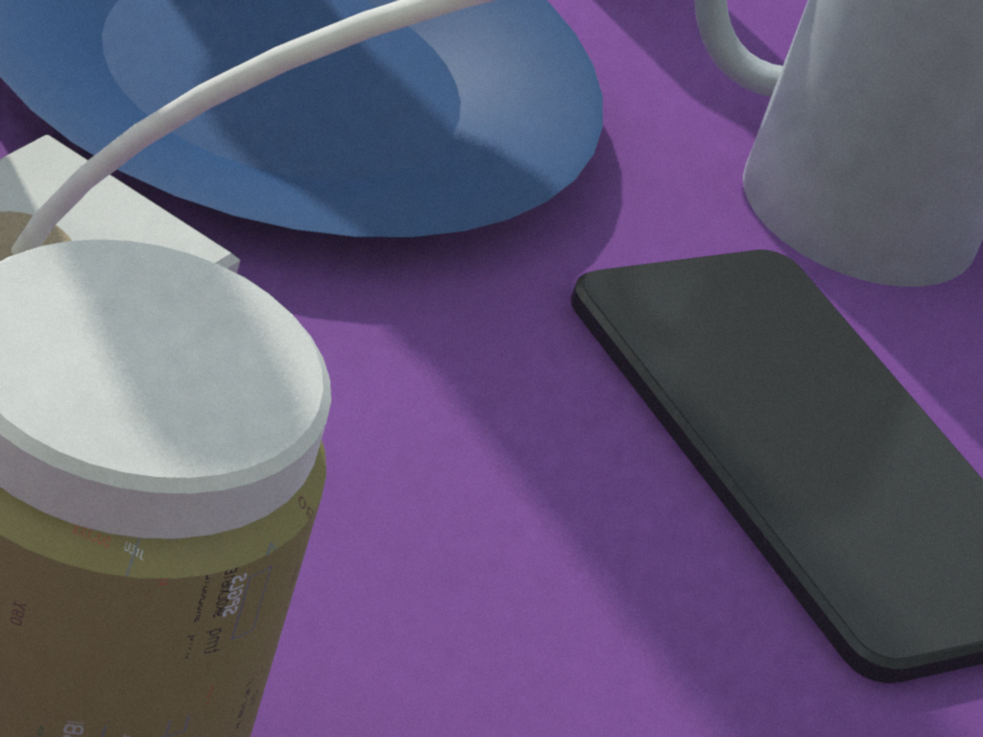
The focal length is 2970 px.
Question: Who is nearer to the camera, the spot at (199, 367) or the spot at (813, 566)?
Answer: spot at (199, 367)

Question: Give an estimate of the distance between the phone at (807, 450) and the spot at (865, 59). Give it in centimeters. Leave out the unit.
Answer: 12.1

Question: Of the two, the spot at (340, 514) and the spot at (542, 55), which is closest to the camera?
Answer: spot at (340, 514)

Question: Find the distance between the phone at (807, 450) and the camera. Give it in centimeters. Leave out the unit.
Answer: 78.5

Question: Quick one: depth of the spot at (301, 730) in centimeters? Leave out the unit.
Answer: 66.9

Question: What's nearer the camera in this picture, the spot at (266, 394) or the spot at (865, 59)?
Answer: spot at (266, 394)

